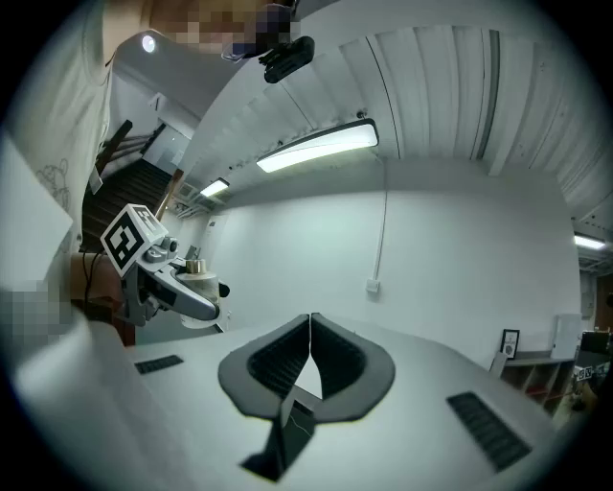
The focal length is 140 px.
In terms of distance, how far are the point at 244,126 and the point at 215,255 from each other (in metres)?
2.245

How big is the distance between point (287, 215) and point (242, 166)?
105.6 cm

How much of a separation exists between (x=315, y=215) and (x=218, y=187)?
170.6 cm

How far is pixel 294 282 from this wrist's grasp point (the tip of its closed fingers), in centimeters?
131.0

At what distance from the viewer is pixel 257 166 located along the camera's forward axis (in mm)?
1847

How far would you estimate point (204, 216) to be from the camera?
11.778 feet

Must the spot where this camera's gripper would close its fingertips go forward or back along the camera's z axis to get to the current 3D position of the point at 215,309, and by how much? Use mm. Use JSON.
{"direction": "forward", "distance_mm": 46}

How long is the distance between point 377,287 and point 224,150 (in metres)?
2.368

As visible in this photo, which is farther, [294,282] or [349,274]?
[294,282]

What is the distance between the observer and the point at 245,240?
2.055 metres

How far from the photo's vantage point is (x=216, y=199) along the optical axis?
2868mm

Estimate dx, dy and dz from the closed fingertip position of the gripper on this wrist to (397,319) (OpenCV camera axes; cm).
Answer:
(61.2, 45.9, 72.4)

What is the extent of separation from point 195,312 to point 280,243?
59.61 inches

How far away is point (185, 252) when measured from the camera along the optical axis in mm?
3725

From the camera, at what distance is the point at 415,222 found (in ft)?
3.120

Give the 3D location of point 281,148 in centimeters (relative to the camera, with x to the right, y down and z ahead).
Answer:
(-23.0, -82.4, 109.3)

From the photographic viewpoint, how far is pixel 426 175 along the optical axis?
974mm

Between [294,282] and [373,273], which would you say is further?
[294,282]

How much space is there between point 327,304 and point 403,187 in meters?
1.190

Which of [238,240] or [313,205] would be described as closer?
[313,205]

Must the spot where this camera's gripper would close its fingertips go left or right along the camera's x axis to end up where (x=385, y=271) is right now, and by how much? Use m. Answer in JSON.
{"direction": "right", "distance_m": 0.573}

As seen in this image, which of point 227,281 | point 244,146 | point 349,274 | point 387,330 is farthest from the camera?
point 227,281

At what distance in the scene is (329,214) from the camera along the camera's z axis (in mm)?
1393

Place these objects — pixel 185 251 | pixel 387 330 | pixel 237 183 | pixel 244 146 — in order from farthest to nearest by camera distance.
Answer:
1. pixel 185 251
2. pixel 237 183
3. pixel 244 146
4. pixel 387 330

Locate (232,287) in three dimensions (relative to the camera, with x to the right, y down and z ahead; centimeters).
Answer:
(-109.4, 61.5, 190.9)

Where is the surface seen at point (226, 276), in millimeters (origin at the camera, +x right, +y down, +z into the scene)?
(-1277, 502, 2067)

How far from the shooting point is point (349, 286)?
42.84 inches
